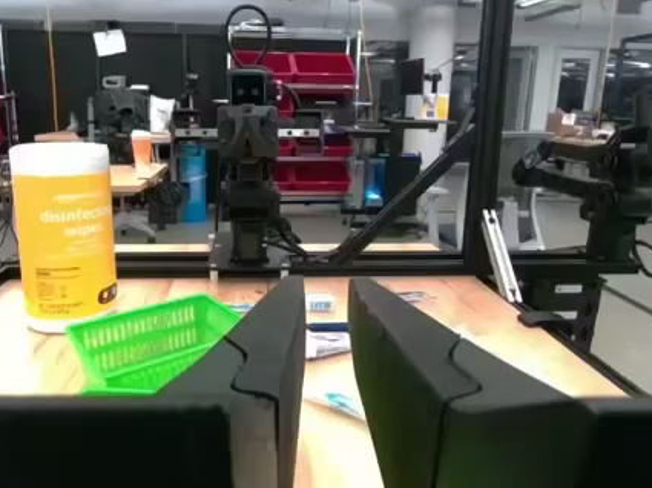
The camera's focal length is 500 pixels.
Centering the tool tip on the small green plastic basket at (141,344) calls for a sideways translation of 14.7 cm left.
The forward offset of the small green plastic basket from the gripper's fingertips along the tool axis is 30.8 cm.
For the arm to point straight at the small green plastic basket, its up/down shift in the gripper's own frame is 22.2 cm down.
